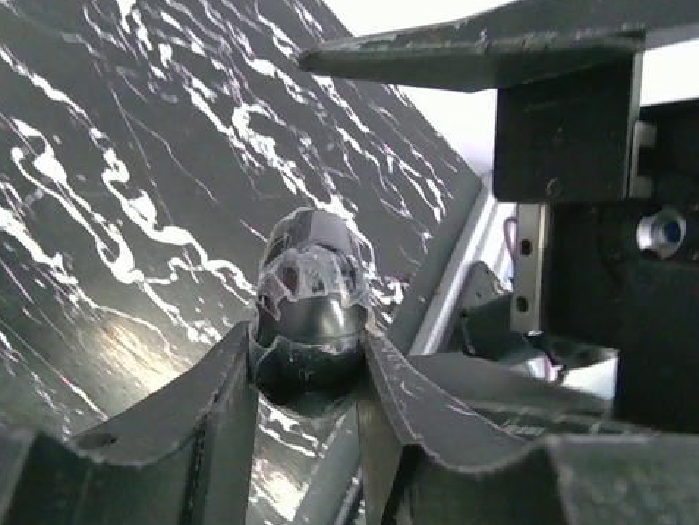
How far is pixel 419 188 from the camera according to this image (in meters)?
0.61

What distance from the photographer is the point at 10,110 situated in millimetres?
337

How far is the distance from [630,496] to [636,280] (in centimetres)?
14.2

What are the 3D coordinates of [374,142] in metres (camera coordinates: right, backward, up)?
(0.025, -0.594, 0.123)

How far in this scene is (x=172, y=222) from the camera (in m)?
0.38

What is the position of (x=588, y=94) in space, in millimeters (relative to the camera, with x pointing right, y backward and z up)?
(70, -173, 50)

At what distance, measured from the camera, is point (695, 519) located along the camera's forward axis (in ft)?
0.11

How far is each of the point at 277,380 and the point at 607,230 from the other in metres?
0.12

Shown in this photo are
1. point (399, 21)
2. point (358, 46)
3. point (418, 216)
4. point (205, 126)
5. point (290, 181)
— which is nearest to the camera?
point (358, 46)

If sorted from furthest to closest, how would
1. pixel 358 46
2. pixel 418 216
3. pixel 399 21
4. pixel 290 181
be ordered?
pixel 399 21
pixel 418 216
pixel 290 181
pixel 358 46

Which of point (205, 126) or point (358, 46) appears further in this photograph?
point (205, 126)

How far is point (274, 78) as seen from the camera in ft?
1.73

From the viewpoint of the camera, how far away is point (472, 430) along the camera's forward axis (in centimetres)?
8.2

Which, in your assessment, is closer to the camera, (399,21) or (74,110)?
(74,110)

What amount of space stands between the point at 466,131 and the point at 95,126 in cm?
50.3

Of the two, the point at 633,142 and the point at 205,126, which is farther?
the point at 205,126

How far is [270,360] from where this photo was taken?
10.9 centimetres

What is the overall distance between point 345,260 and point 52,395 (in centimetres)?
23.6

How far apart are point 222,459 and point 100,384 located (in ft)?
0.90

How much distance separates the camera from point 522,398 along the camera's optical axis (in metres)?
0.15

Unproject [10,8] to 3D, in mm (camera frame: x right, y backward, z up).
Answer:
(-229, -369, 172)

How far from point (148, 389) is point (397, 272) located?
0.872 ft

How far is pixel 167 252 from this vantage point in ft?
1.21
